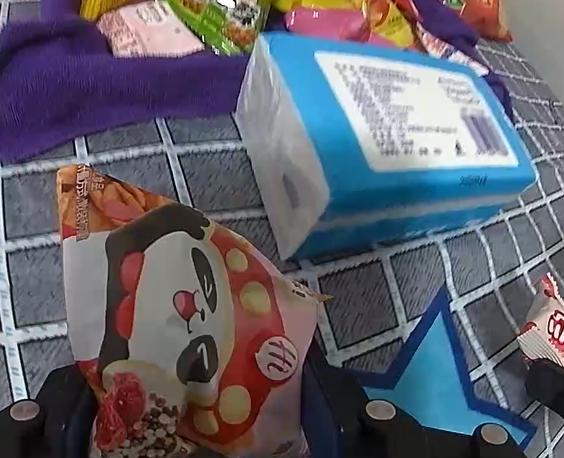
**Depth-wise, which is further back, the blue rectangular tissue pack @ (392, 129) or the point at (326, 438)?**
the blue rectangular tissue pack @ (392, 129)

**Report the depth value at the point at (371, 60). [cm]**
18.0 centimeters

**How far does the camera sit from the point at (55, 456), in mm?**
60 millimeters

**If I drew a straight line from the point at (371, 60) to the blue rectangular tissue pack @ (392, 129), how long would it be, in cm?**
4.4 centimeters

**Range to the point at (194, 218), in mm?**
97 millimeters

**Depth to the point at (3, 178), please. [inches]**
5.8 inches

